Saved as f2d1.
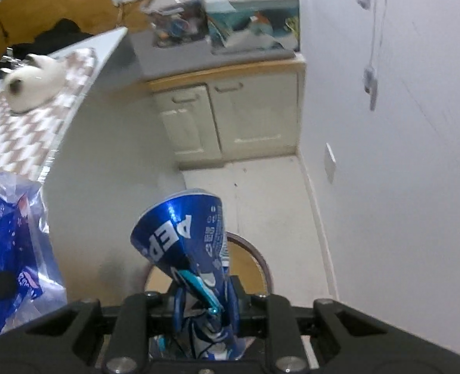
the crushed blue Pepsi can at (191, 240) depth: 12.5 centimetres
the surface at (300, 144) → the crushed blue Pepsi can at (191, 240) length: 119.5 centimetres
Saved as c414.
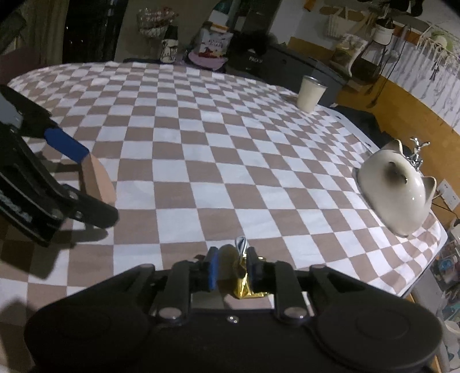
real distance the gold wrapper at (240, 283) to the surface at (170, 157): 17.1 centimetres
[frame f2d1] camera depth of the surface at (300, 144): 125.3 centimetres
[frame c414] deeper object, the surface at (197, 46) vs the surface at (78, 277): The surface at (197, 46)
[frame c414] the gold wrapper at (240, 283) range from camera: 14.8 centimetres
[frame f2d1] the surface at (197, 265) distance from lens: 11.8 centimetres
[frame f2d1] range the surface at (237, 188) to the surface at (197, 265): 114.2 centimetres
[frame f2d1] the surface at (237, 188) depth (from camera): 125.9 centimetres
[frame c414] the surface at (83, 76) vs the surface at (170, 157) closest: The surface at (170, 157)
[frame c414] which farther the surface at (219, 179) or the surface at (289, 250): The surface at (219, 179)
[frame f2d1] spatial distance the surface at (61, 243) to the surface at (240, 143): 96.0 centimetres
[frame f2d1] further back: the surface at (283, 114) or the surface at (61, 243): The surface at (283, 114)
